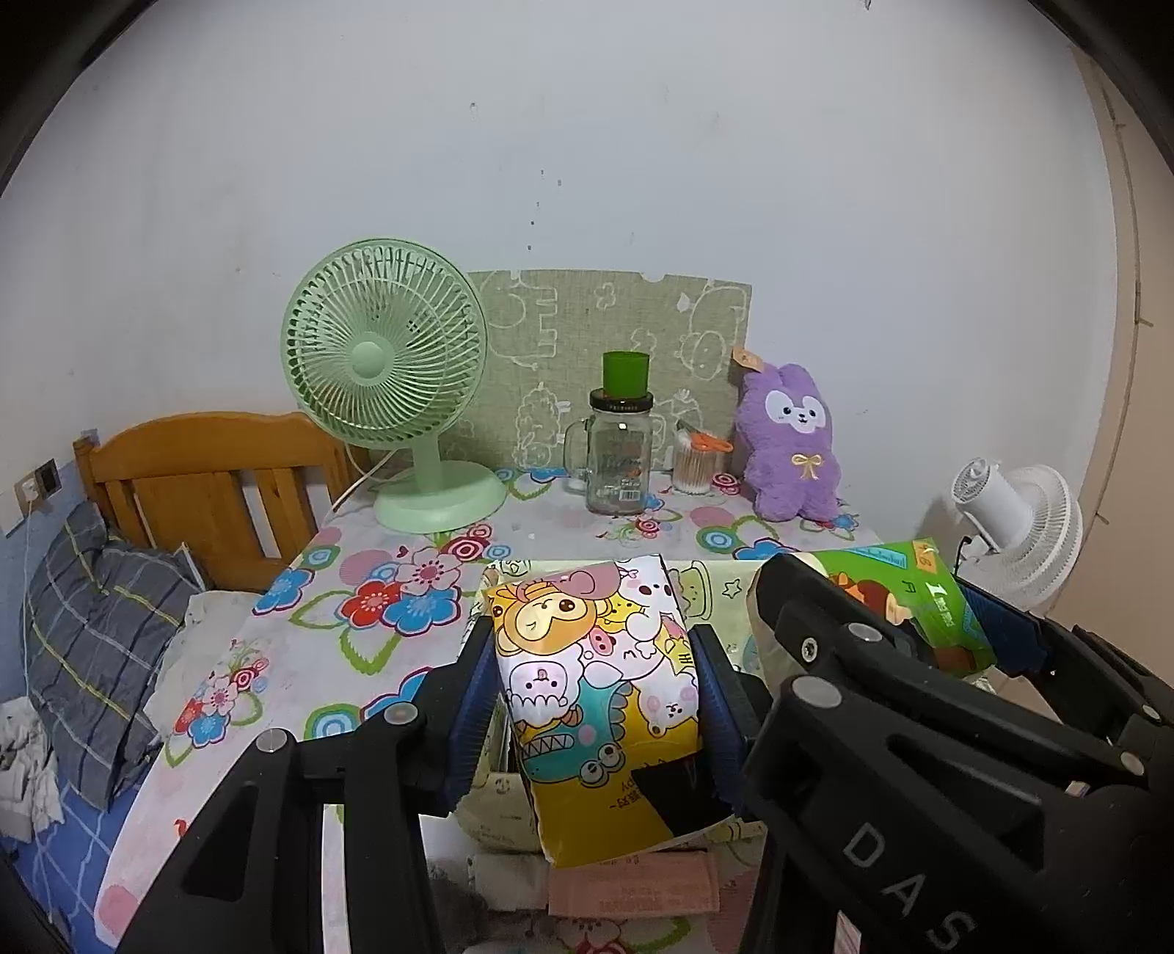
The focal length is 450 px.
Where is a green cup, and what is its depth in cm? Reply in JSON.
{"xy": [626, 376], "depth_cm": 47.2}
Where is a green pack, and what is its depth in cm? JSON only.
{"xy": [910, 595], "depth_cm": 10.6}
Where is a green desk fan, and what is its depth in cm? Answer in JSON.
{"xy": [388, 388], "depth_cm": 37.6}
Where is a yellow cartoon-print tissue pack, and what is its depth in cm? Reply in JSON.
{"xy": [579, 696], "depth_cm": 9.2}
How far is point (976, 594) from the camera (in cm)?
10.5
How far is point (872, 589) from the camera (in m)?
0.11
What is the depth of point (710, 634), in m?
0.10
